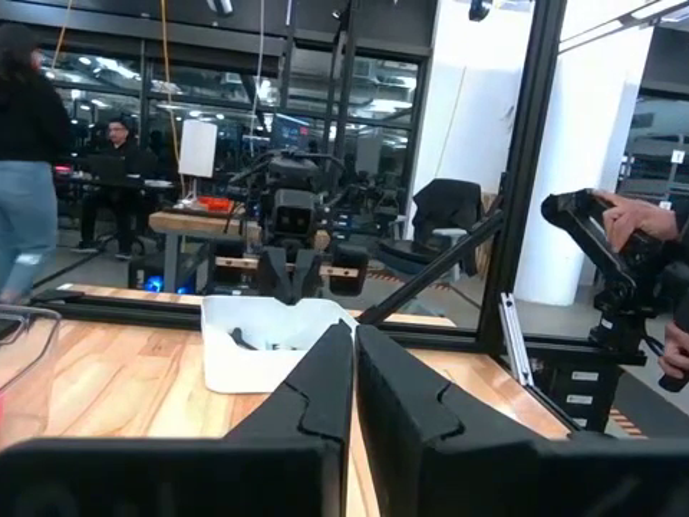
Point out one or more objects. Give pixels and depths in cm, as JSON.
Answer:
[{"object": "white tray", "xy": [226, 358], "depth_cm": 52.7}]

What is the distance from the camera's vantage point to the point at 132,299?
770 mm

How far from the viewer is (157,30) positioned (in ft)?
13.071

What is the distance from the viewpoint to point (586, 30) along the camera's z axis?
152.84 inches

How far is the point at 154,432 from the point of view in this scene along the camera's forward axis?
1.441 feet

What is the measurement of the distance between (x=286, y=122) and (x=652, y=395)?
10.403ft

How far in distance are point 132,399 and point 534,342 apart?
64.6cm

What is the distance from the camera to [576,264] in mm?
4360

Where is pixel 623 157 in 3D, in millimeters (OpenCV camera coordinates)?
(2756, -1004, 4791)

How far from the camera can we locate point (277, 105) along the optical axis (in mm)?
3954

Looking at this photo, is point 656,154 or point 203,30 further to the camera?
point 656,154

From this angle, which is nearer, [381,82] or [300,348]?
[300,348]

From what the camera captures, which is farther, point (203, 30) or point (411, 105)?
point (411, 105)

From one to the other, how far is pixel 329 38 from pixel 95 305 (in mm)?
3862

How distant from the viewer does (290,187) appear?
0.583 metres

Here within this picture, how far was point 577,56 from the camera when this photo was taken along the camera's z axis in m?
4.208

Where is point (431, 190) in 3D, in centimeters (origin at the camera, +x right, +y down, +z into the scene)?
(61.7, -49.2, 341.2)

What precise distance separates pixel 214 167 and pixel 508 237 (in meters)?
1.643
